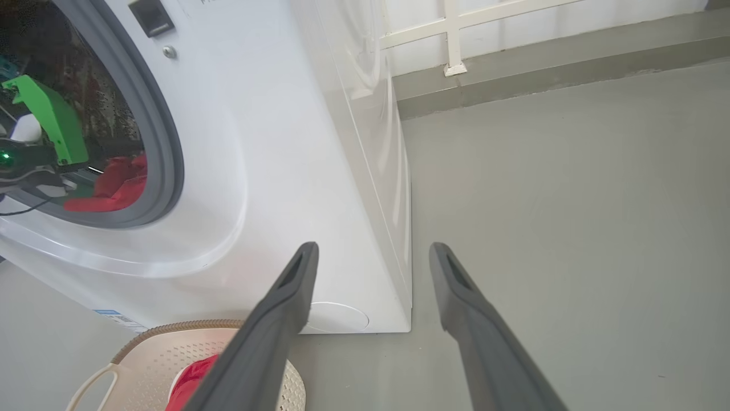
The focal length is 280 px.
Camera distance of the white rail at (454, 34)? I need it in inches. Roughly 32.0in from the viewpoint.
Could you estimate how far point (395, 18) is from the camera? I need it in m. About 0.825m from the camera.
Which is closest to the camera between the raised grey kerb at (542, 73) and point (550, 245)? Point (550, 245) is closer.
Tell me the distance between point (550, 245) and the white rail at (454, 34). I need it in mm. roughly 671mm
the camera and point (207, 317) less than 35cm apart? No.
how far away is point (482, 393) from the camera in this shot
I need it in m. Around 0.059m.
